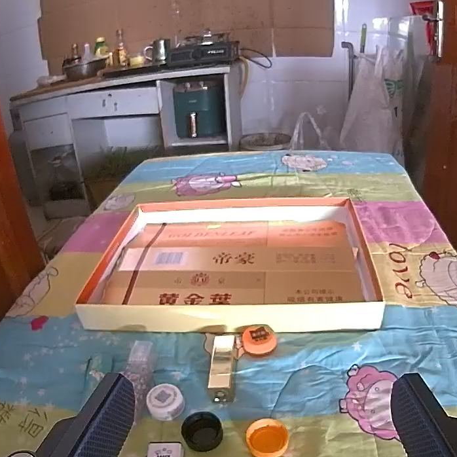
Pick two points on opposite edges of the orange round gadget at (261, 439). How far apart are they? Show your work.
True size ≈ 3.1 cm
Opposite edges: (245, 439), (288, 439)
Size in the image = 288 − 245 = 43 px
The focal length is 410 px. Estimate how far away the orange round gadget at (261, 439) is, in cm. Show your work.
Distance from the camera = focal length × true size / size in the image = 410 × 3.1 / 43 = 29.6 cm
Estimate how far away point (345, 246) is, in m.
0.488
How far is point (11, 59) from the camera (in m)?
2.048
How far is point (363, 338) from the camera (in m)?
0.358
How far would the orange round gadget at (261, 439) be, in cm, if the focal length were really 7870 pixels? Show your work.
Distance from the camera = focal length × true size / size in the image = 7870 × 3.1 / 43 = 567.4 cm
